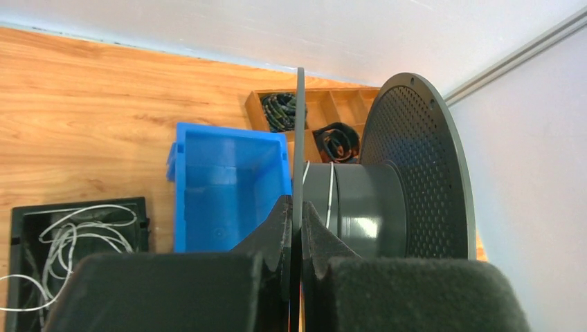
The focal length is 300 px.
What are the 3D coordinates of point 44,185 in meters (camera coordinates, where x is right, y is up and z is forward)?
(-0.326, -0.020, 0.378)

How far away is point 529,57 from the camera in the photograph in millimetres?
726

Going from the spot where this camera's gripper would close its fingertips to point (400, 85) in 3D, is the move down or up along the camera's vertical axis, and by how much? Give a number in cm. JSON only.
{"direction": "up", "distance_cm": 7.0}

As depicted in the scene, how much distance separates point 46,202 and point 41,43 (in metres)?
0.243

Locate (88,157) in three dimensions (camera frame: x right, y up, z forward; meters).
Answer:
(-0.294, 0.016, 0.412)

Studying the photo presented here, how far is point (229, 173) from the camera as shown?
50.0cm

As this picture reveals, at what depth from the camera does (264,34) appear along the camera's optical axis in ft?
1.808

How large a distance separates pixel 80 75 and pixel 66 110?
0.064 m

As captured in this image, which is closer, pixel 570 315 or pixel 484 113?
pixel 570 315

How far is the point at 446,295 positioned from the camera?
0.104ft

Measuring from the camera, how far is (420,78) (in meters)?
0.157

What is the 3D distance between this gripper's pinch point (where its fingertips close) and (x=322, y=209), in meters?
0.021

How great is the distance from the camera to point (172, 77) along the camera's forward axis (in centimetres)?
51.6

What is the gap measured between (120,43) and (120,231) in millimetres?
319

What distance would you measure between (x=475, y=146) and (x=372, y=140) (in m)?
0.774

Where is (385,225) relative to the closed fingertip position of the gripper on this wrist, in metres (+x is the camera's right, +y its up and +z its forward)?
(0.048, -0.013, 0.014)

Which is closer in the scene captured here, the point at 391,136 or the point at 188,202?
the point at 391,136

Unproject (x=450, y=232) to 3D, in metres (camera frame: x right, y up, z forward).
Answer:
(0.062, -0.026, 0.121)

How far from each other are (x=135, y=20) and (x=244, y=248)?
0.526 m

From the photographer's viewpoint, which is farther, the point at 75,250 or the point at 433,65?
the point at 433,65

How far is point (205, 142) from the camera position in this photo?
0.413 meters

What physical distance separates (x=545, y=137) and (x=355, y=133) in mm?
500

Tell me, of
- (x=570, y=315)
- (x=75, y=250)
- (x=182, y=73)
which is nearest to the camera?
(x=75, y=250)

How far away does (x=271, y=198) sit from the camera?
0.449 meters

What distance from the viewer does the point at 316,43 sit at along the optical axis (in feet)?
1.959

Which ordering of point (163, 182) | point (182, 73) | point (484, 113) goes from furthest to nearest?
point (484, 113), point (182, 73), point (163, 182)

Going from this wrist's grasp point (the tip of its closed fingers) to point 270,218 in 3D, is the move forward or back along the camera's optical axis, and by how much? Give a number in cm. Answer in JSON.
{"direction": "back", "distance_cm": 3.4}
